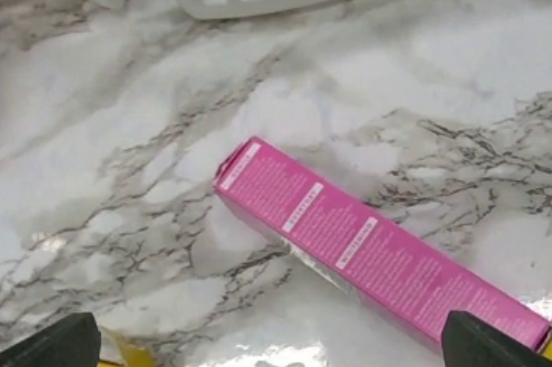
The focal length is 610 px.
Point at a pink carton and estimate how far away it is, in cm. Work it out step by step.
Location: (361, 251)
Edge pixels: (359, 290), (399, 227)
Size in pixels = √((399 - 359)² + (290 - 227)²) = 75 px
Real size ≈ 3.2 cm
Distance from the camera = focal length × real size / size in pixels = 610 × 3.2 / 75 = 26.0 cm
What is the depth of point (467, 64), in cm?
31.3
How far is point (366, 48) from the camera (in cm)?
32.9
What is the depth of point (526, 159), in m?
0.294
